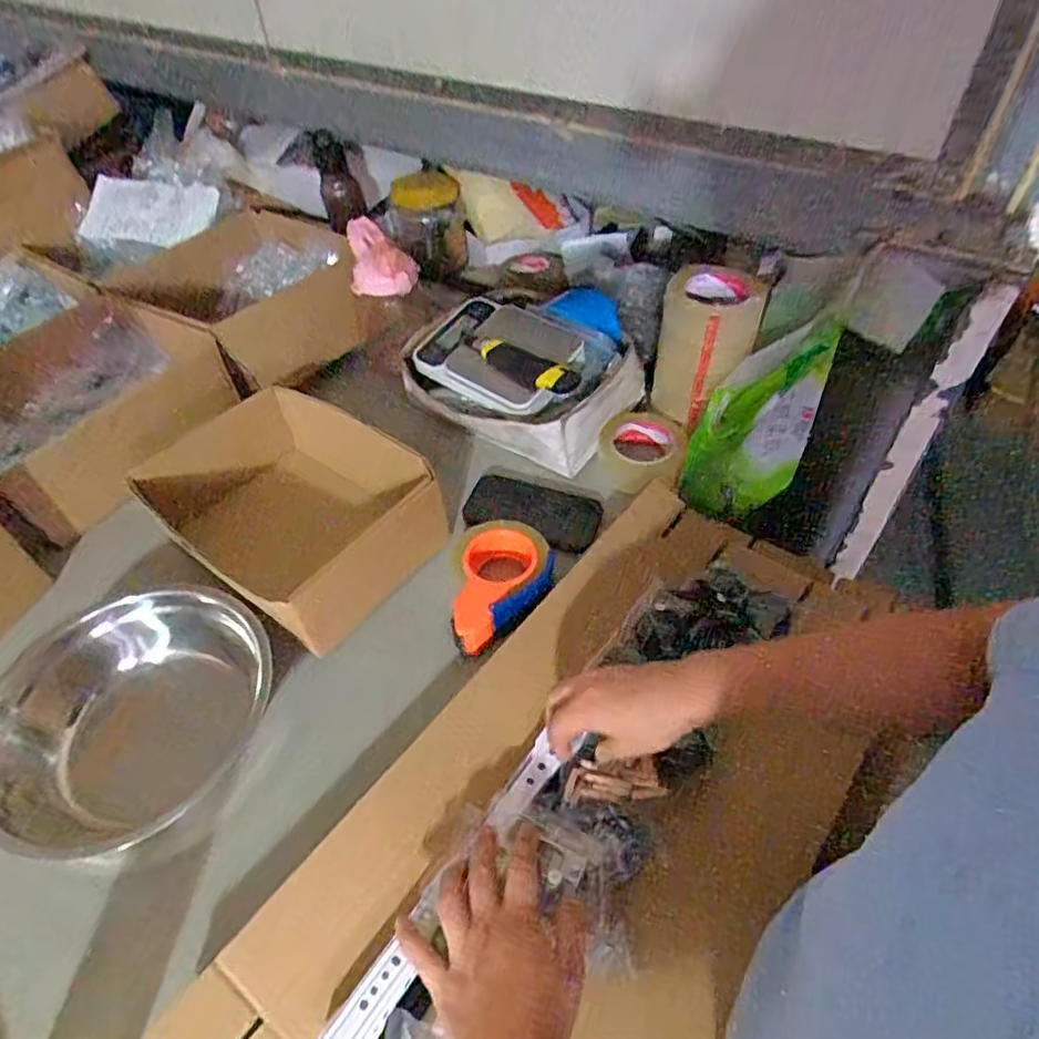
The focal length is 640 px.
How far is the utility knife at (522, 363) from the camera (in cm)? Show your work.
Edge pixels: (477, 350), (578, 386)
Physical span across the view: about 13.6 cm
Span in pixels = sqrt((578 - 477)^2 + (386 - 350)^2) = 107 px
Distance = focal length * physical span / span in pixels = 640 * 13.6 / 107 = 81.3 cm
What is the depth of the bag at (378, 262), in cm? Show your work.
Edge pixels: (366, 216), (366, 296)
Physical span across the view: about 11.4 cm
Span in pixels = 296 - 216 = 80 px
Distance = focal length * physical span / span in pixels = 640 * 11.4 / 80 = 91.2 cm
